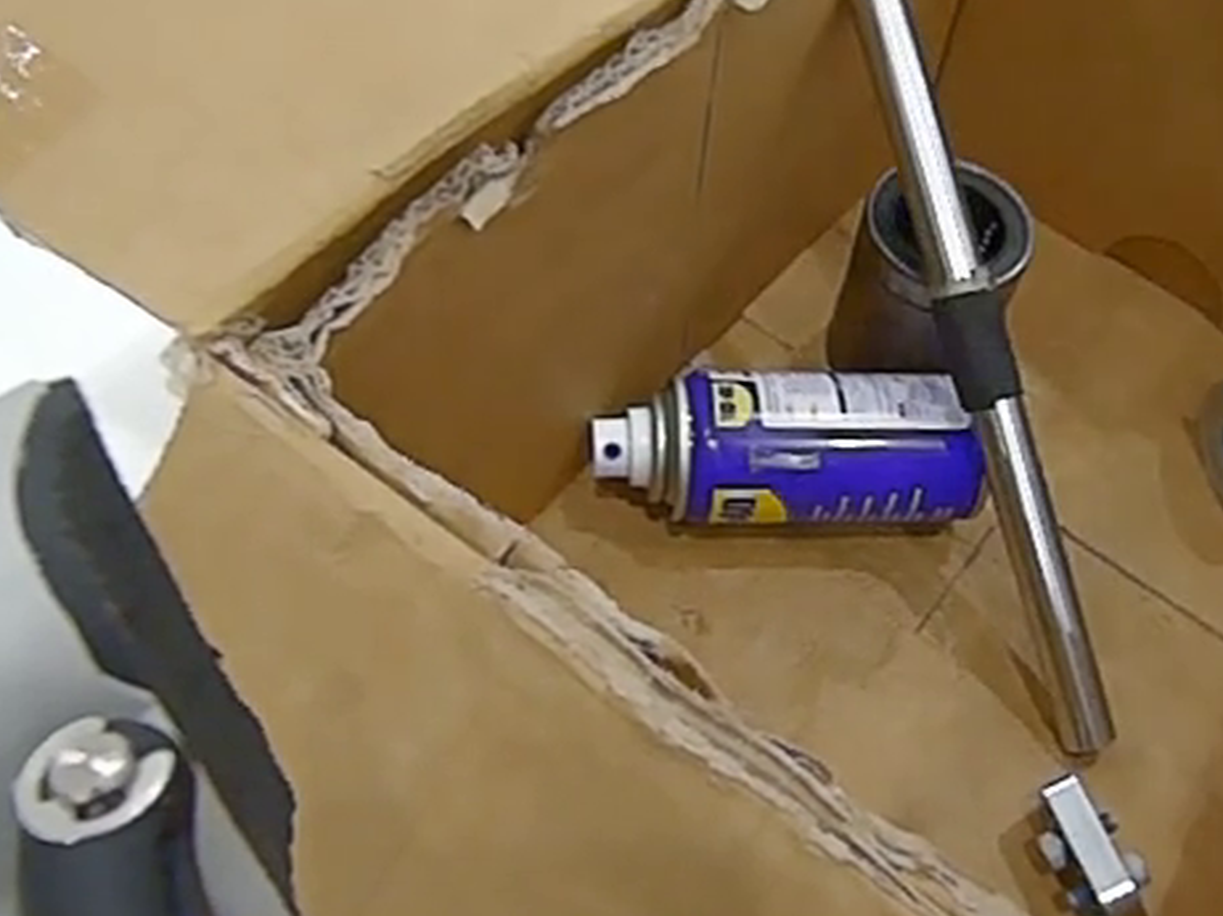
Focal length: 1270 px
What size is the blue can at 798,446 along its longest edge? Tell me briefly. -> I'd put the blue can at 798,446 at 11.2 centimetres.
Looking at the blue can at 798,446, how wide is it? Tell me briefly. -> My estimate is 4.5 centimetres.
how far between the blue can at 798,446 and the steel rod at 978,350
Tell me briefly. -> About 5.6 centimetres.
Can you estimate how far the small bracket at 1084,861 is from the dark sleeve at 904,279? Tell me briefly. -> Roughly 16.4 centimetres in a straight line.
